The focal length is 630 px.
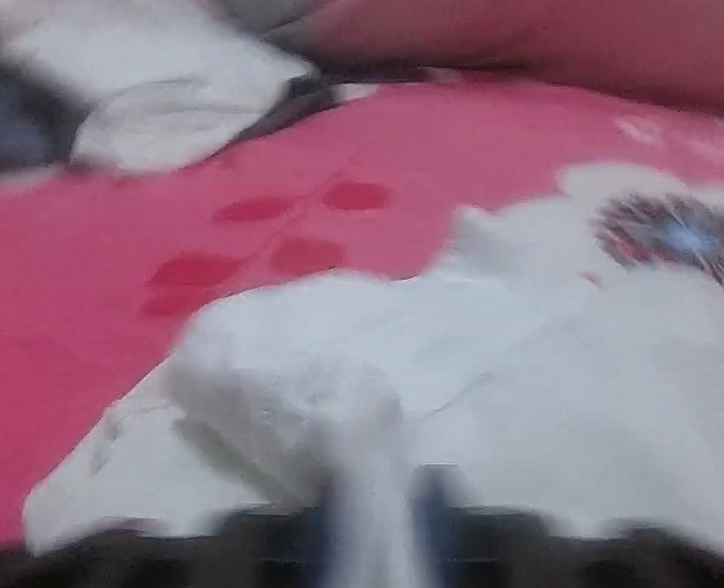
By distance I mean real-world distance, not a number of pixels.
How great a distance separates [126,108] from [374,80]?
28.3cm

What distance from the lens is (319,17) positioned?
2.053 ft

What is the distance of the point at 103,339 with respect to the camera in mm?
311

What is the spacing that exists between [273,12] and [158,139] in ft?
0.696

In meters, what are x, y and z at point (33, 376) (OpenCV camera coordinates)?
(-0.161, 0.038, 0.283)

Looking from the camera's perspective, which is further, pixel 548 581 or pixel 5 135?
pixel 5 135

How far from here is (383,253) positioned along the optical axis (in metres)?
0.384

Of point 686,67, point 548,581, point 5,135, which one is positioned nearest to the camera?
point 548,581

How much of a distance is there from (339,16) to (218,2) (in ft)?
0.442

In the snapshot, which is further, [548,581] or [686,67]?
[686,67]

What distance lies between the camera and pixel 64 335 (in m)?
0.313

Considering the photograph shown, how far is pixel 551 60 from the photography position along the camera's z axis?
1.997 feet

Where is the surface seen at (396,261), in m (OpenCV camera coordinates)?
(0.020, -0.019, 0.374)

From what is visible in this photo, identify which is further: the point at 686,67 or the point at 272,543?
the point at 686,67

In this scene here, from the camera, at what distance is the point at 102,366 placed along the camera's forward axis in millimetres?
290

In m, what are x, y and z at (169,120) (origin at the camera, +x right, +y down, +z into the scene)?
(-0.169, -0.154, 0.534)

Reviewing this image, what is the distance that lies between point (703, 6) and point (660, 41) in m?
0.061

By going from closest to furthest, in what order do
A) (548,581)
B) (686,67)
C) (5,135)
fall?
(548,581)
(5,135)
(686,67)

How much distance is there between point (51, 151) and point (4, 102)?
0.068m

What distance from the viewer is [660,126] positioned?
588 millimetres

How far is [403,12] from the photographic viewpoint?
59.9 cm

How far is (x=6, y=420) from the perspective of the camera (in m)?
0.257

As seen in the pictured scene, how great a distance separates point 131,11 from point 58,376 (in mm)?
447
